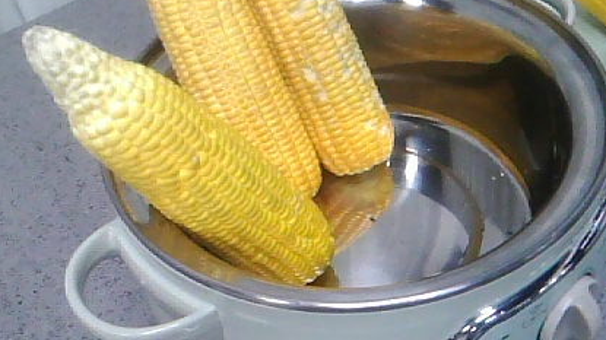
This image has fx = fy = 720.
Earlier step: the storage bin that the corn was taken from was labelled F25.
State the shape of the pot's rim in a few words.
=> Round, like a circle
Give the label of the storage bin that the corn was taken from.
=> The corn was taken from the storage bin labelled F25.
open gripper how much for the leaning cob near 183,156?
=> Probably around 1.7 inches.
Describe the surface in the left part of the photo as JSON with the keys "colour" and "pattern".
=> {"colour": "grey", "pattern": "speckled"}
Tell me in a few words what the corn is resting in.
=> A shiny metal-lined pot
